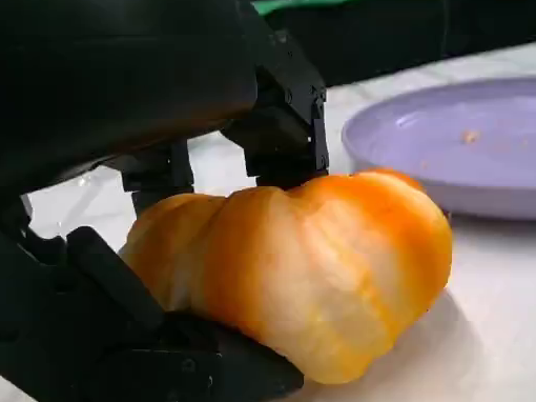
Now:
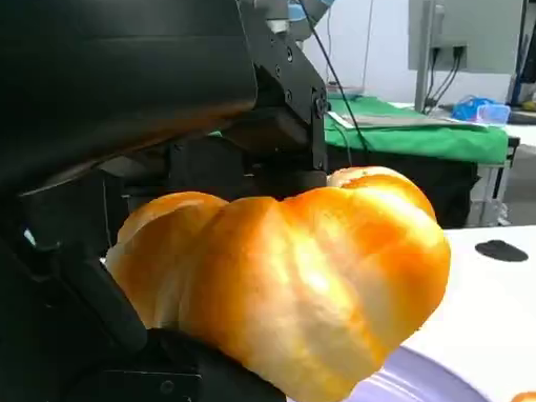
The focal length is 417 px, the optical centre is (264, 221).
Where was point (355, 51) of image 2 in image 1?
out of view
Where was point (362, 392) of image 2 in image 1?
[527, 118]
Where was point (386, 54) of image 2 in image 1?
out of view
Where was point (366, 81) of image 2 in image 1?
out of view
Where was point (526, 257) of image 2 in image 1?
out of view
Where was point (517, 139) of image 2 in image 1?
out of view
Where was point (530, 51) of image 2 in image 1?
out of view
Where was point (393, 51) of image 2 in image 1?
out of view
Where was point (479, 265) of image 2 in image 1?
out of view
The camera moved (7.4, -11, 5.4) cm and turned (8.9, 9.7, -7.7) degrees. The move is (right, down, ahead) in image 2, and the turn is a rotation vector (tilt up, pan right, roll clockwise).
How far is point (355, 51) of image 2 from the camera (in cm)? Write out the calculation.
Match in image 1: out of view, so can't triangulate
Estimated depth ≈ 198.5 cm
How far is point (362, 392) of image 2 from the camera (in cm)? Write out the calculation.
Match in image 1: (527, 118)
Lens distortion: small
Corrected for the turn = (527, 118) rotated by (-8.9, -9.7, 7.7) degrees = (439, 218)
Shift in y = 218 - 392 = -174 px
Pixels from centre = 218 - 221 = -3 px
Depth = (focal length × move down - pixels from centre × move ahead) / shift = (417 × (-11) - (-3) × 5.4) / (-174) = (-4587 - (-16.2)) / (-174) = -4570.8 / (-174) = 26.3 cm
